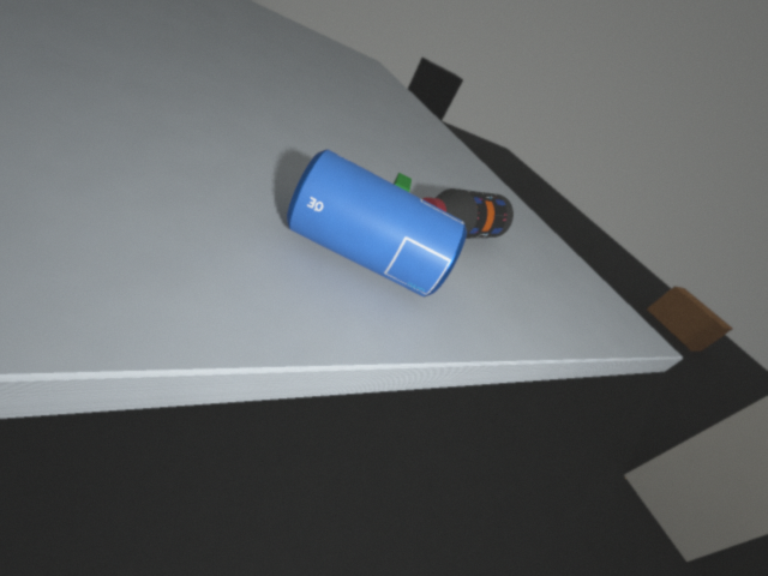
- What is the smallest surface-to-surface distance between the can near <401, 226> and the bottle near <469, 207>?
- 45 millimetres
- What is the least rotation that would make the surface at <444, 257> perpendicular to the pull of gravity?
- 60 degrees
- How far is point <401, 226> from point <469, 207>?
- 145 millimetres
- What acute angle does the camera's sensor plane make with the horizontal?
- 56 degrees
